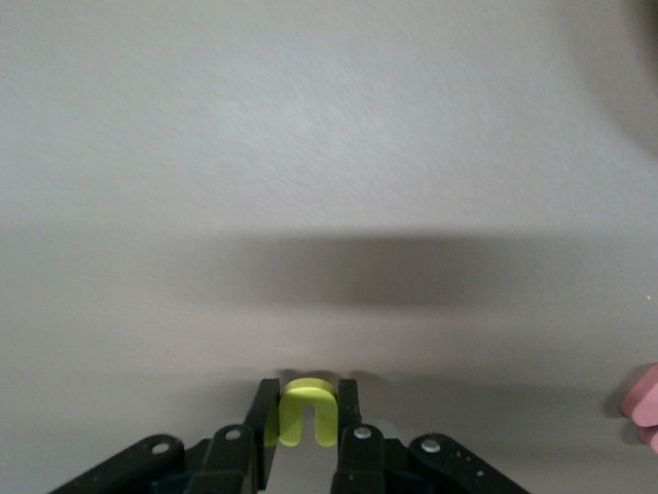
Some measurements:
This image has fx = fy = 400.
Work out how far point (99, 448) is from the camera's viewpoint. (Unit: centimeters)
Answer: 18.2 cm
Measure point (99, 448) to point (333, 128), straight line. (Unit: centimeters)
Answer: 17.8 cm
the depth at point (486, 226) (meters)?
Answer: 0.154 m
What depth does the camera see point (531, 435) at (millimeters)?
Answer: 165 mm
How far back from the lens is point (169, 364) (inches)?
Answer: 6.8 in
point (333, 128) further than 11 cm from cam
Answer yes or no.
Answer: yes
